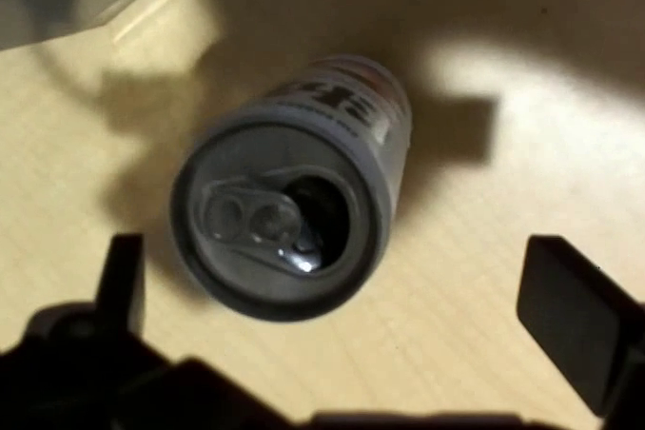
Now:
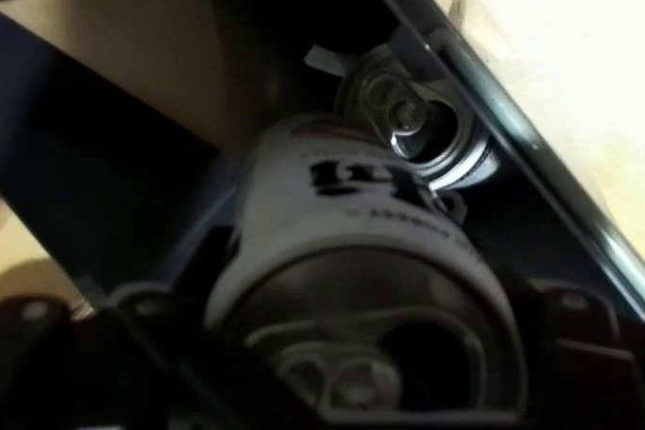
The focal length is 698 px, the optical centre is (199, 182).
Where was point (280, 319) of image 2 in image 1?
moved
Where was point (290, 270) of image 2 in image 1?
moved
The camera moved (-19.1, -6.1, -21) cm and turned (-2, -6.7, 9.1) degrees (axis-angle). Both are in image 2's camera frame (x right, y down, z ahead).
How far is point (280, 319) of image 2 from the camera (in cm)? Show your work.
Same point in image 1: it moved, so can't triangulate
Estimated depth ≈ 12.1 cm
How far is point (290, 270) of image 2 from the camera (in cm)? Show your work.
Same point in image 1: it moved, so can't triangulate
Estimated depth ≈ 12.0 cm
